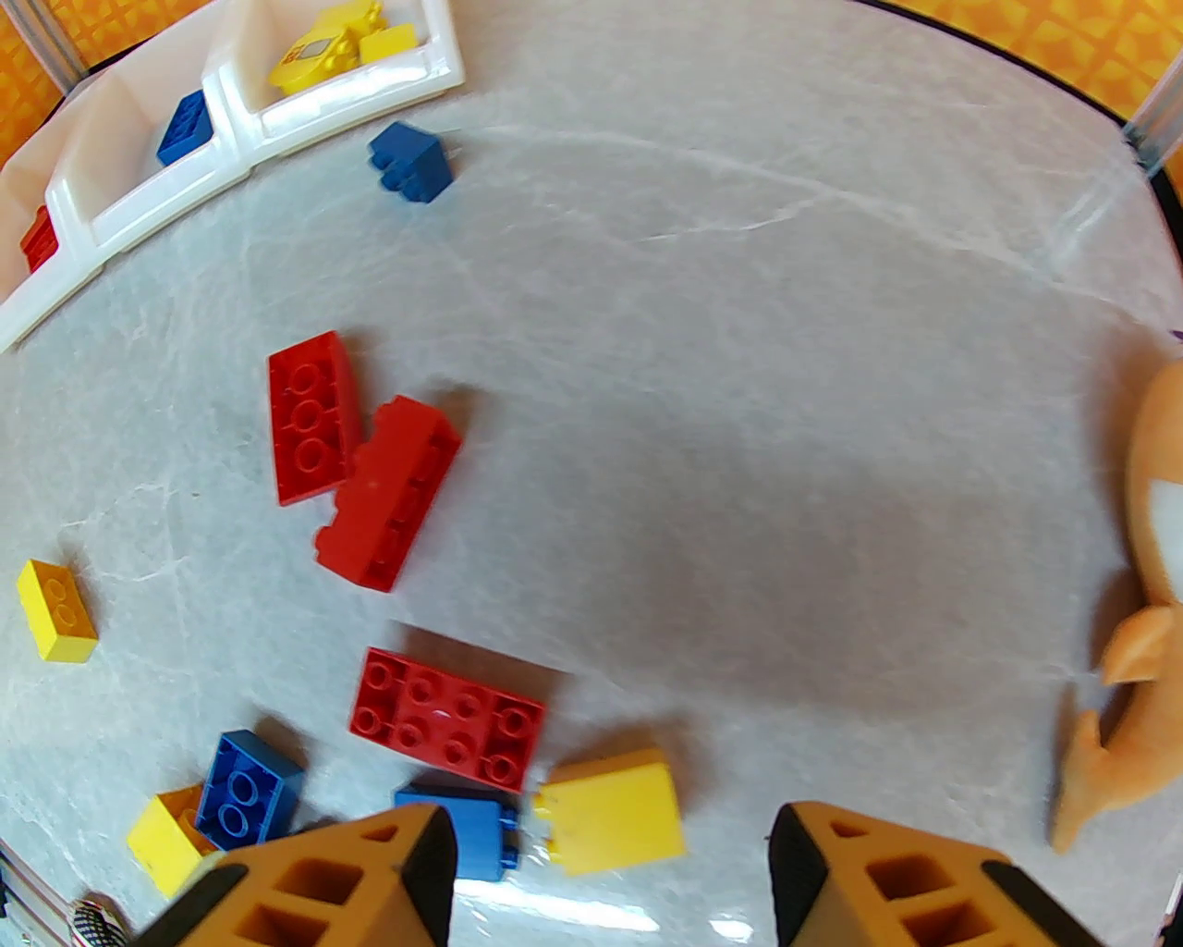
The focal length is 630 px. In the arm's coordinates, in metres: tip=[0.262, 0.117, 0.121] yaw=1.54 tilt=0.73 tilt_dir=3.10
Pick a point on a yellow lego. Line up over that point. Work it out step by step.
Yellow lego: pixel (610, 814)
Spot straight below the gripper: (603, 736)
Gap right in the image ≈ 0.002 m
Gap up in the image ≈ -0.022 m
Image right, in the arm's axes = (cos(yaw), sin(yaw)) = (cos(1.54), sin(1.54)) = (0.031, 1.000)
Image up, in the arm's axes = (-sin(yaw), cos(yaw)) = (-1.000, 0.031)
Move = gap right · image right + gap up · image up = 0.002 · (0.031, 1.000) + (-0.022) · (-1.000, 0.031) = (0.022, 0.001) m
Goal = tip + move = (0.262, 0.117) + (0.022, 0.001) = (0.284, 0.118) m
Length of the move = √(0.022² + 0.001²) = 0.022 m
Lined up before moving (within 0.02 m)? 0.022 ≥ 0.02, so no
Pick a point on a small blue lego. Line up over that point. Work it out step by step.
Small blue lego: pixel (252, 787)
Spot straight below the gripper: (603, 736)
Gap right in the image ≈ -0.135 m
Gap up in the image ≈ -0.029 m
Image right, in the arm's axes = (cos(yaw), sin(yaw)) = (cos(1.54), sin(1.54)) = (0.031, 1.000)
Image up, in the arm's axes = (-sin(yaw), cos(yaw)) = (-1.000, 0.031)
Move = gap right · image right + gap up · image up = -0.135 · (0.031, 1.000) + (-0.029) · (-1.000, 0.031) = (0.025, -0.136) m
Goal = tip + move = (0.262, 0.117) + (0.025, -0.136) = (0.287, -0.019) m
Length of the move = √(0.025² + (-0.136)²) = 0.138 m
Lined up before moving (within 0.02 m)? 0.138 ≥ 0.02, so no
